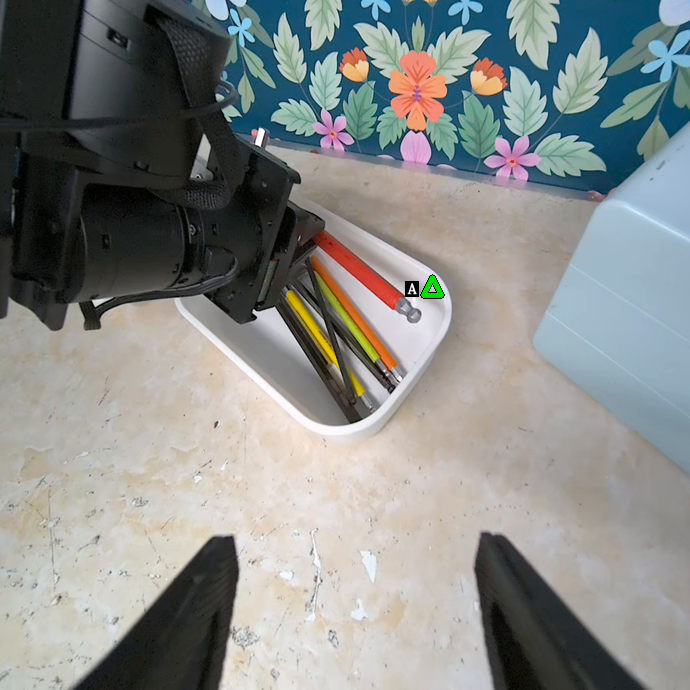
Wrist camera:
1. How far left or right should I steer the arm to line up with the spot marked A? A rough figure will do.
Right by 8 centimetres.
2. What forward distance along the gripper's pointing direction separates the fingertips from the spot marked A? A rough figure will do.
25 centimetres.
